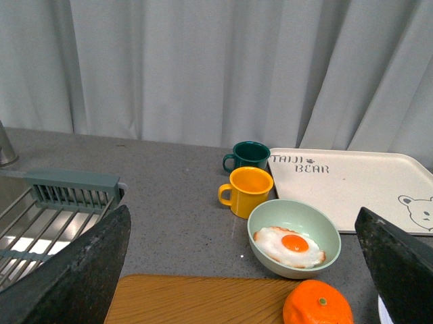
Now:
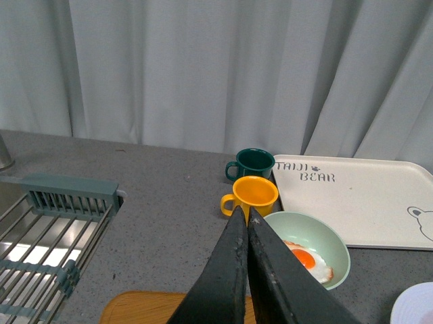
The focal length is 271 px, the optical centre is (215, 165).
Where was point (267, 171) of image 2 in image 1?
[263, 162]
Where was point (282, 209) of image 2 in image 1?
[277, 198]
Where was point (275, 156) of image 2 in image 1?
[271, 149]
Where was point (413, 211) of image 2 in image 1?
[404, 199]
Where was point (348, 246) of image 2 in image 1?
[340, 232]
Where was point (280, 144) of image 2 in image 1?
[276, 138]
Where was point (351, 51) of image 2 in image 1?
[342, 46]
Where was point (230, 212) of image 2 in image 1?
[227, 201]
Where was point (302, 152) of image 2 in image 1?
[297, 146]
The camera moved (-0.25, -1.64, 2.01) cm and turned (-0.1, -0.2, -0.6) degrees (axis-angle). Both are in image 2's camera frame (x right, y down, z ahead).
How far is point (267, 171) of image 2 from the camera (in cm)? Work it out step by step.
Match in image 1: (263, 162)
Lens distortion: small
With the camera's turn undone = (263, 162) rotated by (0.1, 0.2, 0.6) degrees = (264, 162)
Disparity in y = 162 - 171 = -9 px, too small to triangulate
Estimated depth ~ 51.3 cm
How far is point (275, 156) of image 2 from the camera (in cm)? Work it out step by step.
Match in image 1: (271, 149)
Lens distortion: small
With the camera's turn undone = (271, 149) rotated by (0.1, 0.2, 0.6) degrees = (272, 149)
Disparity in y = 149 - 156 = -7 px, too small to triangulate
Estimated depth ~ 67.0 cm
